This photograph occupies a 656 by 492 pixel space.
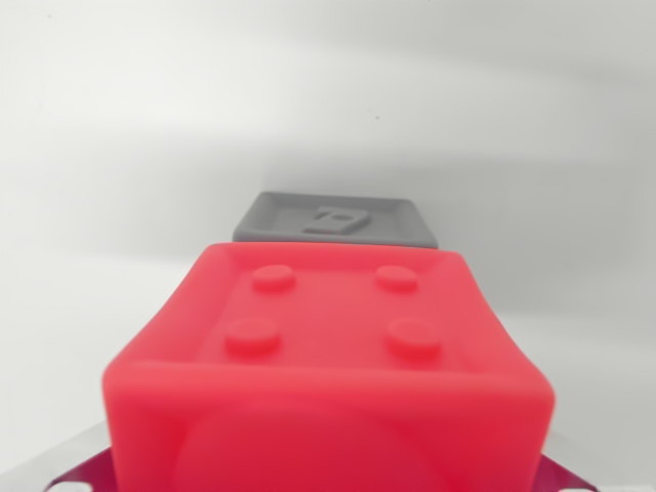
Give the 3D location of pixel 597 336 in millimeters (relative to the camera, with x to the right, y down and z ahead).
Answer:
(99, 34, 199)

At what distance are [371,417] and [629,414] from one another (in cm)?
18.3

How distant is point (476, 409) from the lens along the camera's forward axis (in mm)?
71

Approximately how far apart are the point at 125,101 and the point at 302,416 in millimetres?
144

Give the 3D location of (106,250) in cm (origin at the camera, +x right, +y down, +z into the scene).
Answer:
(-8.4, 0.1, 19.2)

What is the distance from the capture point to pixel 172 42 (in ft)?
0.56

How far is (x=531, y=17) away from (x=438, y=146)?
0.05 m

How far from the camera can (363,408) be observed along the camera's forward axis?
70mm

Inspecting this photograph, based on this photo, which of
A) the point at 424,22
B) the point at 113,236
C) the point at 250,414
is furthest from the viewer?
the point at 113,236

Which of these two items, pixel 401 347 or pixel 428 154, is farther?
pixel 428 154

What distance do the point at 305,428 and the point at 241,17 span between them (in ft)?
0.46

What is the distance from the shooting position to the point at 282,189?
184mm

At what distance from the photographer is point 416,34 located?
0.17 metres

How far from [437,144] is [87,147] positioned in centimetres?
12.1

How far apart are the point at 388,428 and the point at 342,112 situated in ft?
0.41

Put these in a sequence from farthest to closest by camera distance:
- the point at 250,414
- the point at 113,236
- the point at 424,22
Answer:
the point at 113,236 → the point at 424,22 → the point at 250,414

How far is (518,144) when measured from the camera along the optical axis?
0.18m

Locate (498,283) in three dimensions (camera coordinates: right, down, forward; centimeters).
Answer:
(6.0, 1.3, 19.3)

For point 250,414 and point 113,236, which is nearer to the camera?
point 250,414

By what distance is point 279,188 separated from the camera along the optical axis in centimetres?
18.4

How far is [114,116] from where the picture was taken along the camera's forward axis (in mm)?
178

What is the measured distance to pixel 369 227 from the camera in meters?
0.16
